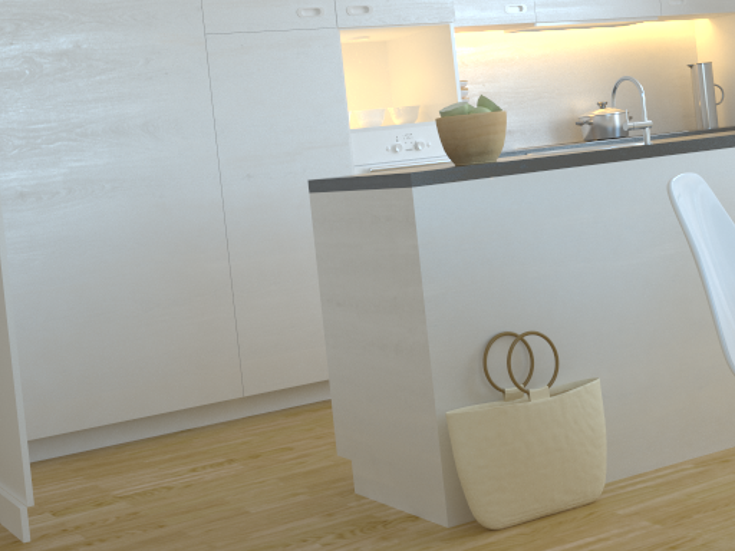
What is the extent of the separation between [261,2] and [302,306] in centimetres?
125

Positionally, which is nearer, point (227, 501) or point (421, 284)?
point (421, 284)

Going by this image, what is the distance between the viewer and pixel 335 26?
17.3ft

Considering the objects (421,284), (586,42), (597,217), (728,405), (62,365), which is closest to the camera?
(421,284)

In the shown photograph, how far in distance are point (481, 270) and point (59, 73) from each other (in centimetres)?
204

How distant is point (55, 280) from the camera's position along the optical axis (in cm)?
472

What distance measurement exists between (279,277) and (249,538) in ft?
5.84

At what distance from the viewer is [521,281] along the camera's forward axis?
3546 mm

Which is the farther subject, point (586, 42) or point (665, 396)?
point (586, 42)

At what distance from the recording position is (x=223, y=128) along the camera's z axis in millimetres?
5027

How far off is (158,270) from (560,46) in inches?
108

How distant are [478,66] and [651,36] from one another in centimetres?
116

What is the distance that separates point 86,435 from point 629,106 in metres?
3.49

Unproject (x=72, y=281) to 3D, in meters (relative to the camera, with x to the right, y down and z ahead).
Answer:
(-1.10, 0.02, 4.75)

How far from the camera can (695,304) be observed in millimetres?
3868

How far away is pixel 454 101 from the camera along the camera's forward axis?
5621mm

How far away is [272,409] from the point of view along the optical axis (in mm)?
5273

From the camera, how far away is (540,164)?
3.57 metres

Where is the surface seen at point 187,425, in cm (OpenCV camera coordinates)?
(-71, 59, 509)

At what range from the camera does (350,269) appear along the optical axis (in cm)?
372

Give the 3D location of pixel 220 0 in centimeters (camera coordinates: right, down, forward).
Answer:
(-59, -110, 500)

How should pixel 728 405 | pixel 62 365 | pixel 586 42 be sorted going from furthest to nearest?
1. pixel 586 42
2. pixel 62 365
3. pixel 728 405

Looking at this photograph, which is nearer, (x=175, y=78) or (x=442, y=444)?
(x=442, y=444)
